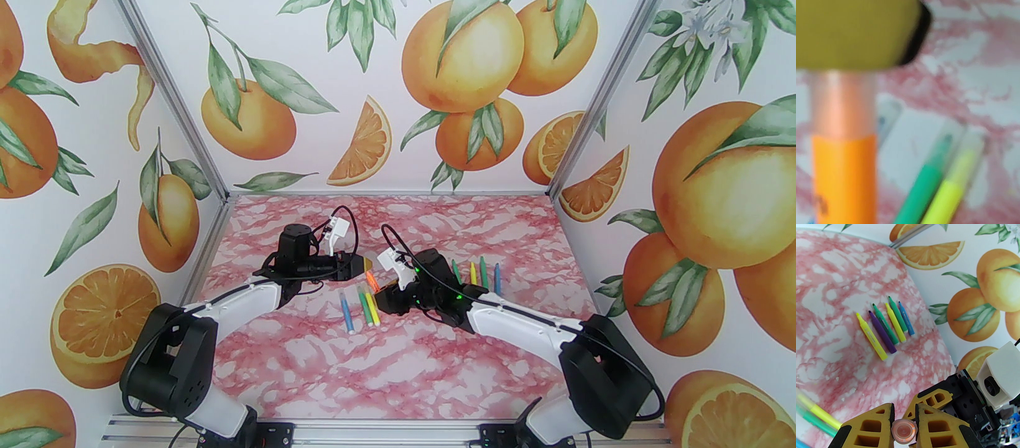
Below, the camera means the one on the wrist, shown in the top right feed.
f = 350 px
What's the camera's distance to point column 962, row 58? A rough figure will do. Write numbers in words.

Eleven inches.

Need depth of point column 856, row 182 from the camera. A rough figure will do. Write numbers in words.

Three inches.

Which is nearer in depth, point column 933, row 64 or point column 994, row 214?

Point column 994, row 214.

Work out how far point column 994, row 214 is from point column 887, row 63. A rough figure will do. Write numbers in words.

Seven inches.

